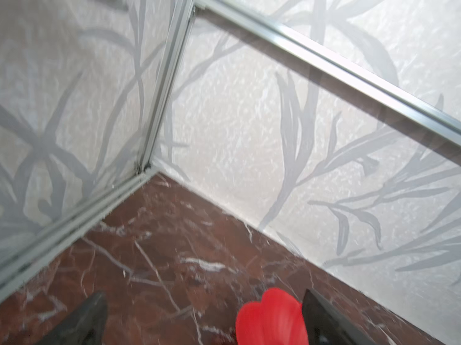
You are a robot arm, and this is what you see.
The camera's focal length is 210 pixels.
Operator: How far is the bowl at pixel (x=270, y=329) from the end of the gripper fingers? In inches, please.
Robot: 13.3 inches
